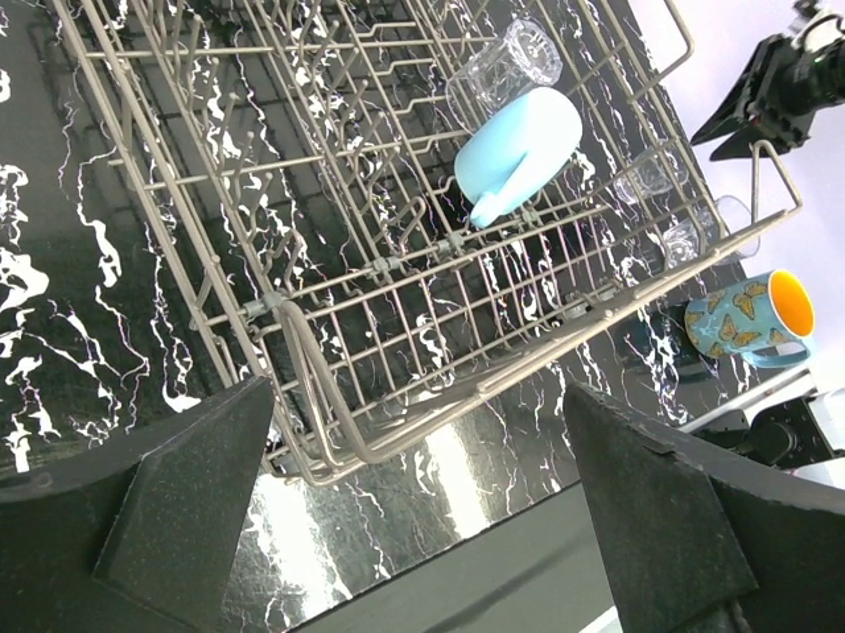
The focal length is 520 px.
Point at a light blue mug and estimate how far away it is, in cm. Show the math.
Pixel: (526, 144)
Opposite edges: (469, 200), (569, 100)
Size in the image = sqrt((569 - 469)**2 + (200 - 100)**2) = 141 px
Physical size ~ 12.3 cm
Depth = focal length * physical size / size in the image = 520 * 12.3 / 141 = 45.4 cm
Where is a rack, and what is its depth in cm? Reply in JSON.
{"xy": [306, 211], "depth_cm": 46.5}
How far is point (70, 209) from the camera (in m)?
0.376
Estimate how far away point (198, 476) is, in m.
0.100
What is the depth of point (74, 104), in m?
0.397
